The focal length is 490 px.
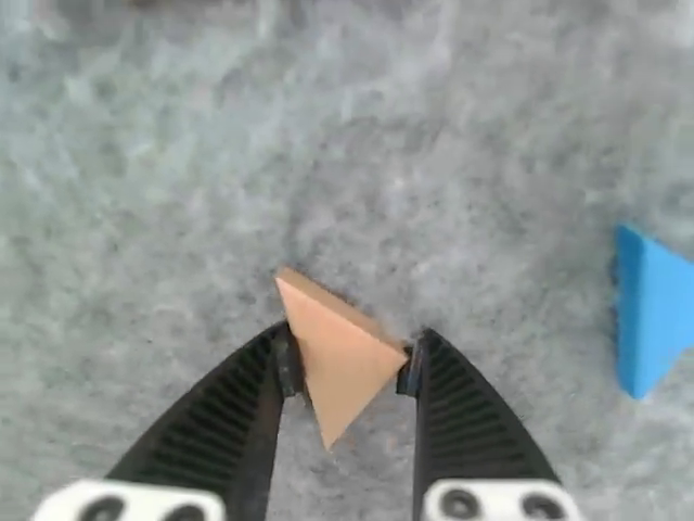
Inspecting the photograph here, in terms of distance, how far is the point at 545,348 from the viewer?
5.00 inches

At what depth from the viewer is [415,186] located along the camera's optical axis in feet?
0.344

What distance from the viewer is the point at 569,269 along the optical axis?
11.7 centimetres

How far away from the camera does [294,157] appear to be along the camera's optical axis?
0.329 feet

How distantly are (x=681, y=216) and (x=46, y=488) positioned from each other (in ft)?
0.585

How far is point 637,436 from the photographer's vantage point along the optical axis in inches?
5.67

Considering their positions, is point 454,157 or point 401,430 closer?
point 454,157

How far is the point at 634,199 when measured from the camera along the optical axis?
0.359 feet

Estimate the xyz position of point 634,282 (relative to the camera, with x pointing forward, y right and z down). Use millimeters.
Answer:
(112, 67, 6)

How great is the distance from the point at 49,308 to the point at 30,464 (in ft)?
0.172

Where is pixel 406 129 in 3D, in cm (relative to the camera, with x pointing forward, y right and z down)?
(9.9, 1.3, -2.5)

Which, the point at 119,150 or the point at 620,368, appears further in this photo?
the point at 620,368

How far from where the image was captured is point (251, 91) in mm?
94

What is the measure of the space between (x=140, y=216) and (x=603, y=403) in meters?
0.129

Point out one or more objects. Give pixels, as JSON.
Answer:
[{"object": "tan triangle", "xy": [336, 348]}]

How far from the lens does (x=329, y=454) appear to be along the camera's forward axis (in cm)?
13.9

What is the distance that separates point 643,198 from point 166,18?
4.12 inches
